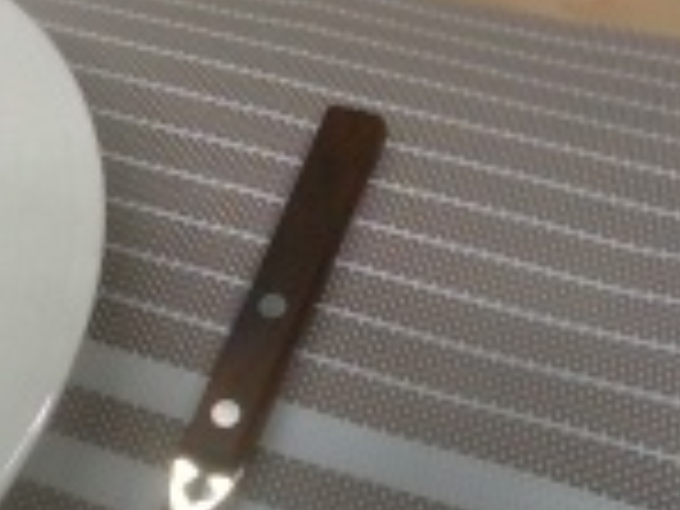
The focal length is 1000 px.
### From the camera's point of view, is point 52,323 more than 8 cm away?
yes

### Can you see whether the fork at 236,397 or point 360,62 is farther from the camera? Tell me briefly.
Probably point 360,62.

### please estimate depth for point 438,319
Tell me briefly.
The depth is 22.8 cm.

### I need to know which is nearer the camera, point 567,167 or point 516,429. Tell me briefly.
It's point 516,429.

